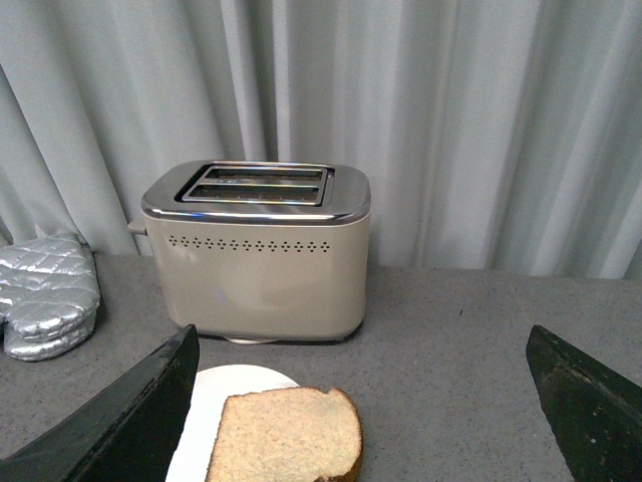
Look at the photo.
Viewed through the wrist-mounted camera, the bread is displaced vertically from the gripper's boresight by 10.1 inches down.
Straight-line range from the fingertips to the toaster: 12.8 inches.
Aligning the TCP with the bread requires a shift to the left.
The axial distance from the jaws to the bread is 5.9 inches.
